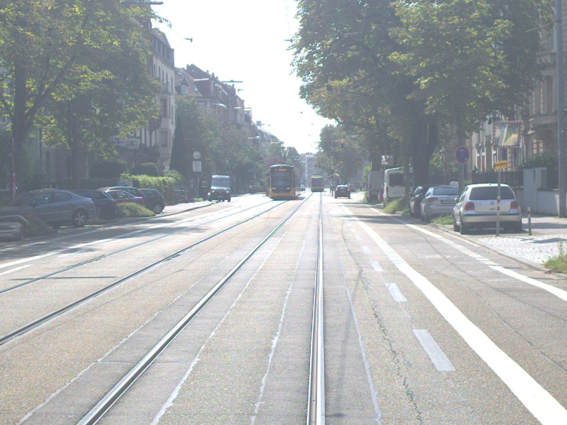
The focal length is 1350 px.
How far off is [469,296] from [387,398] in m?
8.24

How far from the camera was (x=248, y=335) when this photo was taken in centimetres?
1349

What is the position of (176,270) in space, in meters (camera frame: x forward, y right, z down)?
(22.99, -1.81, 0.98)

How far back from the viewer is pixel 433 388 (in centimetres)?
1018

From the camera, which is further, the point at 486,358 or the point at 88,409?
the point at 486,358

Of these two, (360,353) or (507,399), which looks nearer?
(507,399)

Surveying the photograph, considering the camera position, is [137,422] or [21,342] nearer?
[137,422]

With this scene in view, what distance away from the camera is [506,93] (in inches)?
2241

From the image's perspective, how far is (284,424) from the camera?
869cm

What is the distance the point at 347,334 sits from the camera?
44.9 ft

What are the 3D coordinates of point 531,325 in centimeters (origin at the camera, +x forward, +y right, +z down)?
(1445, 266, 120)

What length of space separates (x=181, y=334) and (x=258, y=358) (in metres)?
2.07

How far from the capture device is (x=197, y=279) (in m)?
20.8

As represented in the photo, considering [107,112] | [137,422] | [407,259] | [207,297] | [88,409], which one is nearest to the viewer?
[137,422]

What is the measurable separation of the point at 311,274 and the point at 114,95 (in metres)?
43.3

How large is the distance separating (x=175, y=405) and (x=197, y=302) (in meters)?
7.69

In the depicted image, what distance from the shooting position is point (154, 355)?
12162 mm

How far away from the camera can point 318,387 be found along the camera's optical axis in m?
10.2

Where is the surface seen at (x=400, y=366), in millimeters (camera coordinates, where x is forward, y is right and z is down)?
(11277, 975, 1279)

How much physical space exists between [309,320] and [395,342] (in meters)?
2.22

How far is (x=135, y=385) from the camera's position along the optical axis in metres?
10.7

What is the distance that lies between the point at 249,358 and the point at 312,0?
54.0 m

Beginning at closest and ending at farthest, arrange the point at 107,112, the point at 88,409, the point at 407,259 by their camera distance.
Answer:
the point at 88,409 → the point at 407,259 → the point at 107,112
